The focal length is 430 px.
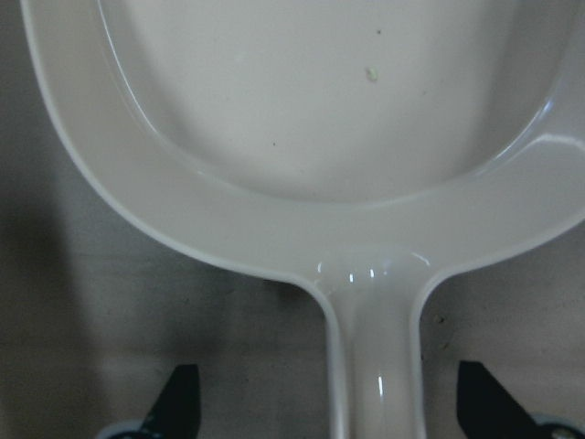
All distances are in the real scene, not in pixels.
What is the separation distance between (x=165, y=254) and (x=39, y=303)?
7.0cm

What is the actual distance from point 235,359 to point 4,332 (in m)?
0.119

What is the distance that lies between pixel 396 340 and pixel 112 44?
16.8 cm

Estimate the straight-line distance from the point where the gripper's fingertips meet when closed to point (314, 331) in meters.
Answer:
0.052

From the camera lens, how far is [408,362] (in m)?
0.141

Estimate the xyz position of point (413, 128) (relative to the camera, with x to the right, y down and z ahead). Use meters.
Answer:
(0.053, -0.040, 0.189)

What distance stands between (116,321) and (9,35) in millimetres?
140

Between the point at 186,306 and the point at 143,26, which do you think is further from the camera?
the point at 186,306

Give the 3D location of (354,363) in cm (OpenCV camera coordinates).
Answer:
(1.9, 4.7, 13.8)

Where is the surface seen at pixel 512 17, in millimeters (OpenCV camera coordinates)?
(92, -85, 178)

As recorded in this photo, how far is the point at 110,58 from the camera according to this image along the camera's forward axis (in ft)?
0.611

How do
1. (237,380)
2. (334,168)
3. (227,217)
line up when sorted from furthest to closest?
(237,380) → (334,168) → (227,217)

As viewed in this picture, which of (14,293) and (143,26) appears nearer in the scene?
(143,26)

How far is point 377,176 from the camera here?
193 mm

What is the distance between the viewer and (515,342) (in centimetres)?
21.1

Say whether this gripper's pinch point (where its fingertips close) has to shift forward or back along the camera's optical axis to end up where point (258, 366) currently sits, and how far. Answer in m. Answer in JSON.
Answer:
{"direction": "forward", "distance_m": 0.056}

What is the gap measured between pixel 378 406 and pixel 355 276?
4.4cm

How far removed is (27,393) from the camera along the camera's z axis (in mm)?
222

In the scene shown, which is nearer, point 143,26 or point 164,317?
point 143,26

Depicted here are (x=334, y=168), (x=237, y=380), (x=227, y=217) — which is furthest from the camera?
(x=237, y=380)

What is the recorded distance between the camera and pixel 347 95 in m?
0.187

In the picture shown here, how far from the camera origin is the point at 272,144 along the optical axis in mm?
192

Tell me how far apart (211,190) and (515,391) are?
0.602ft

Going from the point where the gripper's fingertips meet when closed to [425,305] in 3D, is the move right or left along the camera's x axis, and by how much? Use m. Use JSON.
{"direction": "right", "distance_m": 0.052}

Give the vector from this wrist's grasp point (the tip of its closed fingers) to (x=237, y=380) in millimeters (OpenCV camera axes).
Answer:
(-41, 25, 58)

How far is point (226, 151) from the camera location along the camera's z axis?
0.193m

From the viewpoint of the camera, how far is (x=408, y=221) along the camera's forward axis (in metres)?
0.172
